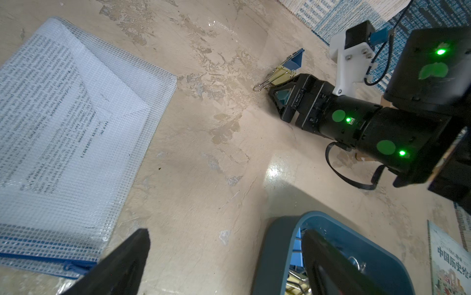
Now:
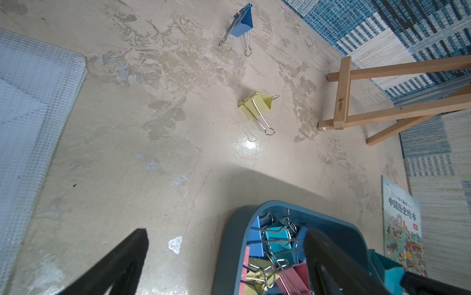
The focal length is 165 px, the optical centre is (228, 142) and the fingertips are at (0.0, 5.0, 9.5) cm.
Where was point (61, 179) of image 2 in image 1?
[152, 162]
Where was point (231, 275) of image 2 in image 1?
[276, 276]
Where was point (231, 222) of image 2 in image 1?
[273, 228]
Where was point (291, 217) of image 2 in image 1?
[328, 238]
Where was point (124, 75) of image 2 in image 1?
[200, 91]
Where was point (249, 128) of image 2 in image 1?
[291, 147]
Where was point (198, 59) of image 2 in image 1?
[253, 84]
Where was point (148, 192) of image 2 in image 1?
[208, 185]
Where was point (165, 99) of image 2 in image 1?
[226, 113]
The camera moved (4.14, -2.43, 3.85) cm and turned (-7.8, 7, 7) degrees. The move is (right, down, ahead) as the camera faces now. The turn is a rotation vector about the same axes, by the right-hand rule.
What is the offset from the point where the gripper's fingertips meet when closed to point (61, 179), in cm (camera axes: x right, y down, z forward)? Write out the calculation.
Same point in image 1: (152, 162)
Lens distortion: small
Without the rotation = (152, 162) rotated by (7.8, -7, -7) degrees = (129, 151)
Disparity in x = 129 − 61 = 68 px
Pixels from centre = 129 − 228 = -99 px
Depth = (focal length × move right − pixels from centre × move ahead) ÷ disparity = (165 × 4.14 − (-99) × 3.85) ÷ 68 = (683.1 − (-381.15)) ÷ 68 = 1064.25 ÷ 68 = 15.7 cm
Right of the camera ≈ -15.9 cm
Down from the camera ≈ 3.3 cm
Offset = (right, down, depth) − fingertips = (-15.9, 3.3, 15.7) − (0.0, 5.0, 9.5) = (-15.9, -1.7, 6.2) cm
Between the fingers? no
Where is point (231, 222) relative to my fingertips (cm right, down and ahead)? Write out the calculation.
Same point in image 1: (273, 228)
Lens distortion: small
Without the rotation = (273, 228) rotated by (7.8, -7, -7) degrees = (258, 195)
Disparity in x = 258 − 231 = 27 px
Pixels from centre = 258 − 228 = 30 px
Depth = (focal length × move right − pixels from centre × move ahead) ÷ disparity = (165 × 4.14 − 30 × 3.85) ÷ 27 = (683.1 − 115.5) ÷ 27 = 567.6 ÷ 27 = 21.0 cm
Right of the camera ≈ 0.4 cm
Down from the camera ≈ 9.5 cm
Offset = (right, down, depth) − fingertips = (0.4, 9.5, 21.0) − (0.0, 5.0, 9.5) = (0.4, 4.5, 11.5) cm
Between the fingers? no
